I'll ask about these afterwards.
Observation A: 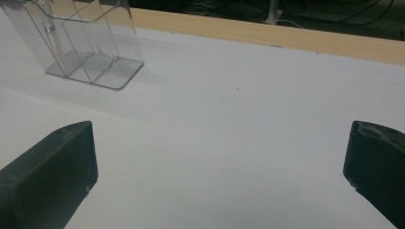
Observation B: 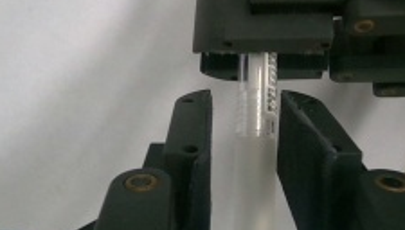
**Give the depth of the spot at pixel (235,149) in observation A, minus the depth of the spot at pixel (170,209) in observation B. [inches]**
6.4 in

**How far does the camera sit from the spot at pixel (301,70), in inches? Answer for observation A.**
11.5 in

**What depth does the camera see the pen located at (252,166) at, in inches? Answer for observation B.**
3.7 in

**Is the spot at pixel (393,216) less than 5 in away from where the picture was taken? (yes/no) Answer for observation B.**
Yes

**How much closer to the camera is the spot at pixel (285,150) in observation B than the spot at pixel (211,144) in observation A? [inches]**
5.4 in

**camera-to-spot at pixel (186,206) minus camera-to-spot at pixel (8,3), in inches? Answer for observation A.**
-2.3 in

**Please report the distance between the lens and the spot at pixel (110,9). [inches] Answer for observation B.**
6.5 in

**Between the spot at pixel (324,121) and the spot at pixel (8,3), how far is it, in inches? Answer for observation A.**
13.3 in

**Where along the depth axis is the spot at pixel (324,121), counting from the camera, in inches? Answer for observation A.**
9.5 in

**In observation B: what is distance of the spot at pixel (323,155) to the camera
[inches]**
3.0 in

